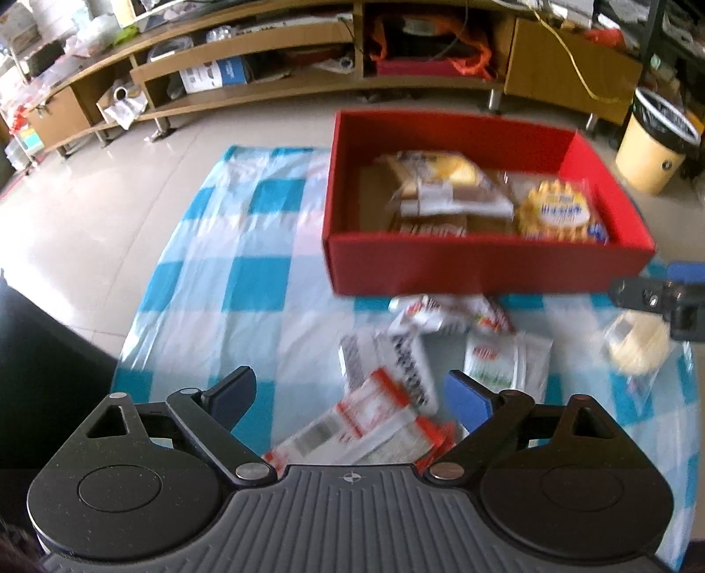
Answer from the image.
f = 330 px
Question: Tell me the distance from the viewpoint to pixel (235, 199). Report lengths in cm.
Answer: 32.9 centimeters

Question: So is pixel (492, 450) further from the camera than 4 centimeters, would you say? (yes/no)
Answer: Yes

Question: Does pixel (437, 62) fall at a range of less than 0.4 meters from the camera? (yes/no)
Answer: No

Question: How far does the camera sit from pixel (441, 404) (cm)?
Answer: 20.6 centimeters

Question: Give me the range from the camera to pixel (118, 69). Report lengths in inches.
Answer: 33.3 inches

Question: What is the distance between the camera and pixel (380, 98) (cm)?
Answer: 89.0 centimeters

